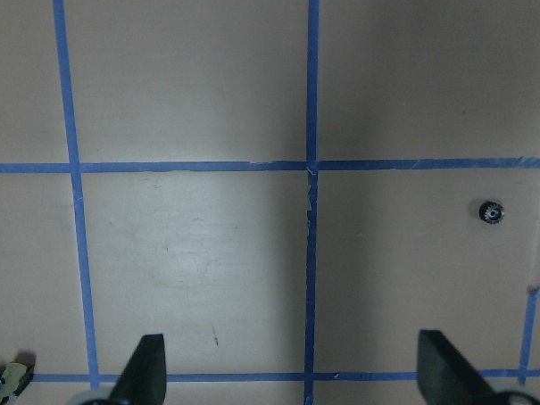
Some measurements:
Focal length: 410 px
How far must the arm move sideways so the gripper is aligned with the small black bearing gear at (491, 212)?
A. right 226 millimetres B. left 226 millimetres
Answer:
A
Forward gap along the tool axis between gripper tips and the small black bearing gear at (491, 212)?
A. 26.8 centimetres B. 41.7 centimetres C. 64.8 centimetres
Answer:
A
